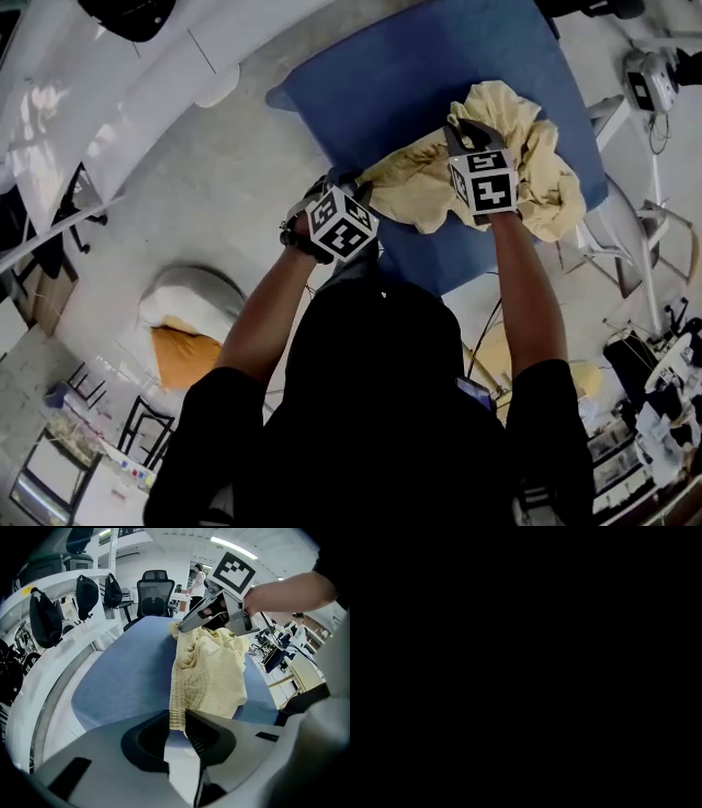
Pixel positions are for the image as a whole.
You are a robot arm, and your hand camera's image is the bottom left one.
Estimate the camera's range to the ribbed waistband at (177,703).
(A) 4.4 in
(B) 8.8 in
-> (A) 4.4 in
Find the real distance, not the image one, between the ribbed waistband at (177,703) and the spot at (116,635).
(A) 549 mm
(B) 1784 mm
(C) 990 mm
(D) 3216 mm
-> (C) 990 mm
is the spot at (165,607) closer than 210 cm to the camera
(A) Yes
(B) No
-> (A) Yes
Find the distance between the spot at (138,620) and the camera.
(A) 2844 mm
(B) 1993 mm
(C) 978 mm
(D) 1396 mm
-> (C) 978 mm
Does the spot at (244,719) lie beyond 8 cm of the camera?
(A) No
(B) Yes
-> (B) Yes
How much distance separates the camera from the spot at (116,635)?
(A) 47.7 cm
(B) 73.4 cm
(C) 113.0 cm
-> (B) 73.4 cm
